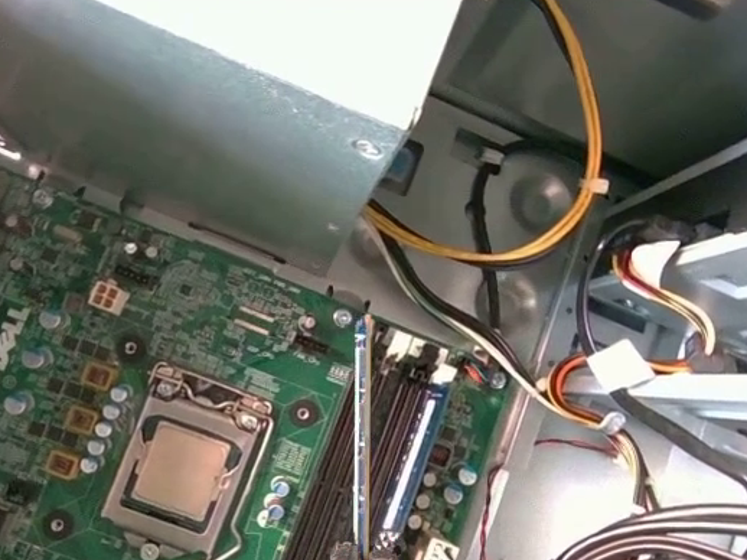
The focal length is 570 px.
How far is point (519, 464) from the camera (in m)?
0.25
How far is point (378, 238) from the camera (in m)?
0.24
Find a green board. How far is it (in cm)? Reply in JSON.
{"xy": [208, 313], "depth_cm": 23.7}
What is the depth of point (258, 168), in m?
0.15
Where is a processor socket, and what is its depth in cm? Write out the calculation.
Pixel: (192, 459)
Edges: (162, 552), (221, 385)
Span in pixels = √((221 - 162)² + (552 - 385)²) = 177 px
Actual span ≈ 7.0 cm
Distance from the camera = focal length × actual span / span in pixels = 570 × 7.0 / 177 = 22.5 cm
